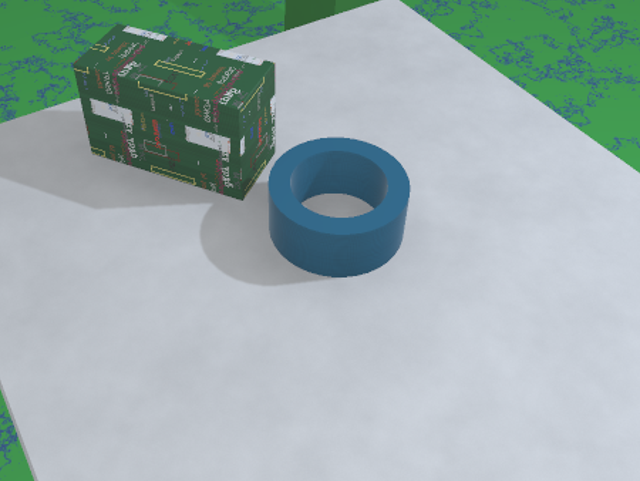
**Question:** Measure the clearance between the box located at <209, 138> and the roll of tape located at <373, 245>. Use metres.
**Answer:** 0.027

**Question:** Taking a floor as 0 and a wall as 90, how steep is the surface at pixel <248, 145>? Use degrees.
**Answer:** 90

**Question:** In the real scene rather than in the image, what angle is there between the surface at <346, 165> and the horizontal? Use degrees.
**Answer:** 90

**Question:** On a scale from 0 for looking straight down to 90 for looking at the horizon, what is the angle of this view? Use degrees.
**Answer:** 43

